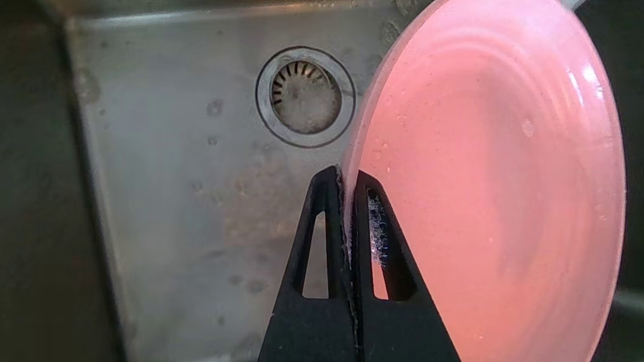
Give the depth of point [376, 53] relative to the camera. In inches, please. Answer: Roughly 18.1in from the viewpoint.
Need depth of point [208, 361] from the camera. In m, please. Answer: 0.379m, roughly.
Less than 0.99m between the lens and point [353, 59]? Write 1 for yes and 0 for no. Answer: 1
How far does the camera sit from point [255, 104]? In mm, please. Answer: 415mm, roughly.
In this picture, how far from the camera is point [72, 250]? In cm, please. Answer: Estimated at 28.2cm.
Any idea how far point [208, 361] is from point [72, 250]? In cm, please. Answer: Best guess: 17.7cm.
